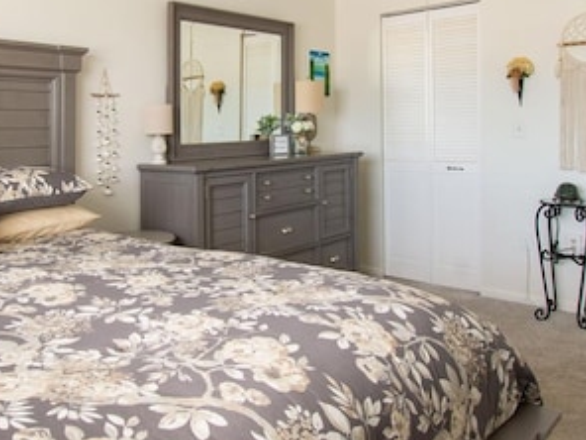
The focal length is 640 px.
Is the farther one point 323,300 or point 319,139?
point 319,139

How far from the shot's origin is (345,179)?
486cm

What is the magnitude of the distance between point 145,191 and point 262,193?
0.73m

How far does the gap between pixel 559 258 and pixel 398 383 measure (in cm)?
346

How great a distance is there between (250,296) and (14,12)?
2318mm

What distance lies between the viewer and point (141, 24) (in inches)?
150

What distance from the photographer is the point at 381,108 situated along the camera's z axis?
17.7ft

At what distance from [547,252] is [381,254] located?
1399 millimetres

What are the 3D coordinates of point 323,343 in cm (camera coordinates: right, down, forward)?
(6, 25, 135)

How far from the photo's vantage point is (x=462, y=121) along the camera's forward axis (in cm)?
499

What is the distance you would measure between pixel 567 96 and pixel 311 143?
1.87 meters

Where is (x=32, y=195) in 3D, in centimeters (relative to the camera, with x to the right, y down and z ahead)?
(-116, -11, 277)

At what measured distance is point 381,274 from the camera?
18.1 ft

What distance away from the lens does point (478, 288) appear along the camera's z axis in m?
4.98

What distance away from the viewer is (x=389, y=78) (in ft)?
17.5

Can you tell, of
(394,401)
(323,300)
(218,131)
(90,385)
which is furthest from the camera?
(218,131)

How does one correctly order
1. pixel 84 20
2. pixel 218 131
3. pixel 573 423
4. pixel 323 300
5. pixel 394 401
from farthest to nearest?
pixel 218 131
pixel 84 20
pixel 573 423
pixel 323 300
pixel 394 401

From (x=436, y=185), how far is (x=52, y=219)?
10.7ft

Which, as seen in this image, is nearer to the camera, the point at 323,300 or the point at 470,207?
the point at 323,300

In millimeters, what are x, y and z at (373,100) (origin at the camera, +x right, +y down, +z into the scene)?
(648, -998, 5424)

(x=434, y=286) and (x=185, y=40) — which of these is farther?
(x=434, y=286)

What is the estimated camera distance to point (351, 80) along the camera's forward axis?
217 inches

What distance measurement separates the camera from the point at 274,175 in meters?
4.12
